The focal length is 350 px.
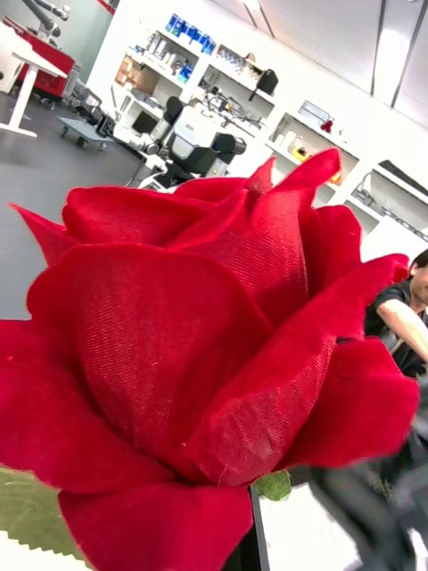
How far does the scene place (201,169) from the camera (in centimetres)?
201.8

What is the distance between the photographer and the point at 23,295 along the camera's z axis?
1.865m

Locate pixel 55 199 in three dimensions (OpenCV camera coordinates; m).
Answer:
(-1.347, -0.745, 2.999)

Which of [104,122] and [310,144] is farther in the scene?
[310,144]

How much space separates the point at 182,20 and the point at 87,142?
2433 millimetres

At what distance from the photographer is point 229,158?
197.5 cm

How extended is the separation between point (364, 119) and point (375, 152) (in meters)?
0.483

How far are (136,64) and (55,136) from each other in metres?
2.207

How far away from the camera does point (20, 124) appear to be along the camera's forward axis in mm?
4034

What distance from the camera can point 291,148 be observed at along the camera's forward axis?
525.8cm

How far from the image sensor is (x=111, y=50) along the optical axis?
18.545 feet

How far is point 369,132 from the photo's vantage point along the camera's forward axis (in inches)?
193.87

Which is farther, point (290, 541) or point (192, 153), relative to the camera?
point (192, 153)

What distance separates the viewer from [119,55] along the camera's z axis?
5638mm

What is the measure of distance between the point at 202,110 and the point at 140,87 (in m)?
4.527

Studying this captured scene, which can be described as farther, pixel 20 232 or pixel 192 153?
pixel 20 232

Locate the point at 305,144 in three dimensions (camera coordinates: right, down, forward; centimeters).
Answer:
(139.0, -210.1, 519.2)
